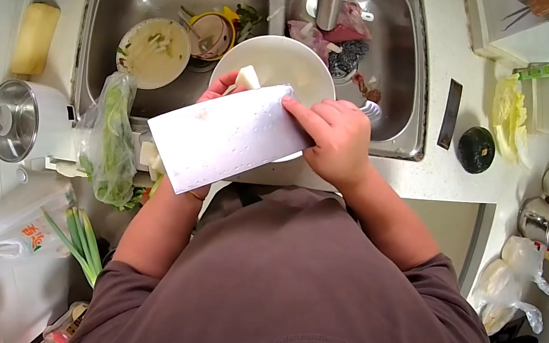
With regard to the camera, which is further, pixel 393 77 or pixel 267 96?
pixel 393 77

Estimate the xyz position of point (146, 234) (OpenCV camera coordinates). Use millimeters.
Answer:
(-156, 81, 326)

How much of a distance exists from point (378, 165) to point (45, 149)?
0.73 meters

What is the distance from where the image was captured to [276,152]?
0.30 meters

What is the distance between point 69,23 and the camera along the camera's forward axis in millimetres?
466

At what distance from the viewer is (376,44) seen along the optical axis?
0.67 metres

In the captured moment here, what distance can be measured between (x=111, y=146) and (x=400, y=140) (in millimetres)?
579

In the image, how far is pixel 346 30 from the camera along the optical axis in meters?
0.59

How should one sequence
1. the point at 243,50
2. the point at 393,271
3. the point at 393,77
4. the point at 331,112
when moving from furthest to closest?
the point at 393,77 → the point at 243,50 → the point at 331,112 → the point at 393,271

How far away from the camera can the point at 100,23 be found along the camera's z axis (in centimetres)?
50.9

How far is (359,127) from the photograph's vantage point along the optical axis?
312 millimetres

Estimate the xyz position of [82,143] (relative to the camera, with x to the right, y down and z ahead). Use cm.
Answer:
(-40.0, -5.6, 50.5)

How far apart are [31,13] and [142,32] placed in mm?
291

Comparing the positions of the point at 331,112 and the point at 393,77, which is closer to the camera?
the point at 331,112

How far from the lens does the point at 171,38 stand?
607 millimetres

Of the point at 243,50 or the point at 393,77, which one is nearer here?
the point at 243,50

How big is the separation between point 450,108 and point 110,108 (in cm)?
71.4

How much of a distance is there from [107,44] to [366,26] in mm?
657

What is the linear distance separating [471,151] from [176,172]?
0.57 m

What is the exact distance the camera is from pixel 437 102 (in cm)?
53.7

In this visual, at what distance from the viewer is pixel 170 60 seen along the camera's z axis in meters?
0.62

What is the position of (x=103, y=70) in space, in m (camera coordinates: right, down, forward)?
(-0.389, -0.237, 0.551)

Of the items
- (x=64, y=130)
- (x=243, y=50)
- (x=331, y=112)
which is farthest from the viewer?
(x=64, y=130)
